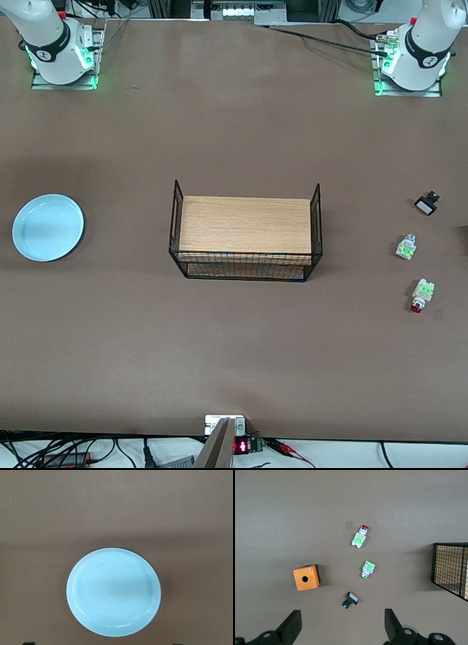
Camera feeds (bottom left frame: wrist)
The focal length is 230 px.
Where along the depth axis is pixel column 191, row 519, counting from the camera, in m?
roughly 0.42 m
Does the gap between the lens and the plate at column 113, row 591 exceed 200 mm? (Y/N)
Y
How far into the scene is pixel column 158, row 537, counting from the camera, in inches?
roughly 17 in
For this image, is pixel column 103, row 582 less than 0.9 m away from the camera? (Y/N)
Y
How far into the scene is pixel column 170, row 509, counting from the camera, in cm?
roughly 42 cm
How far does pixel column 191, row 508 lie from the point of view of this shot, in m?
roughly 0.42 m
